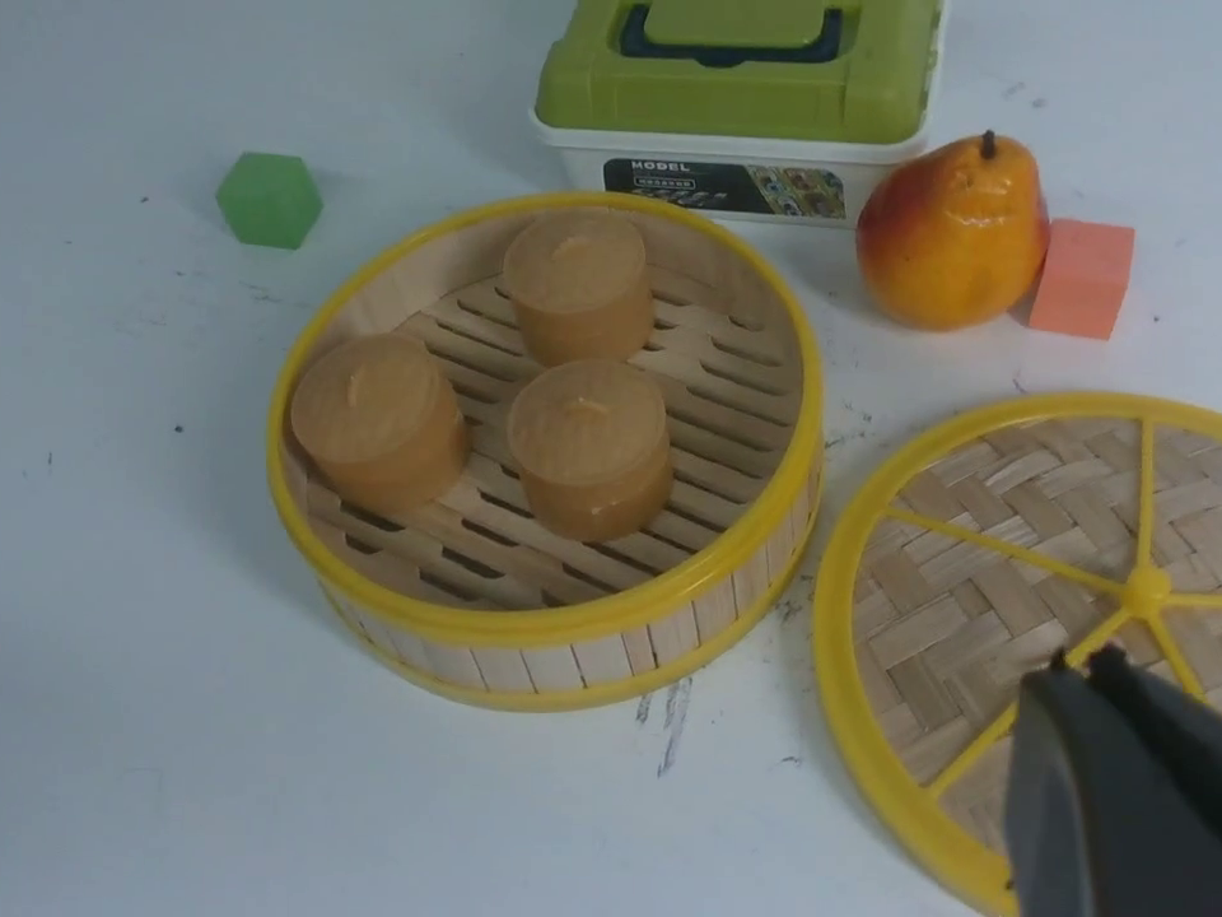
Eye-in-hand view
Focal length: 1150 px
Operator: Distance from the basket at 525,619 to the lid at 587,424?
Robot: Approximately 0.080 meters
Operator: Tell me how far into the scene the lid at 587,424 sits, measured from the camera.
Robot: Approximately 0.435 meters
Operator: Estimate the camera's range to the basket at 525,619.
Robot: Approximately 0.402 meters
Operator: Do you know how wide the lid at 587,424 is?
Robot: Approximately 0.060 meters
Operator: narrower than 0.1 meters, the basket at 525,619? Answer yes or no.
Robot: No
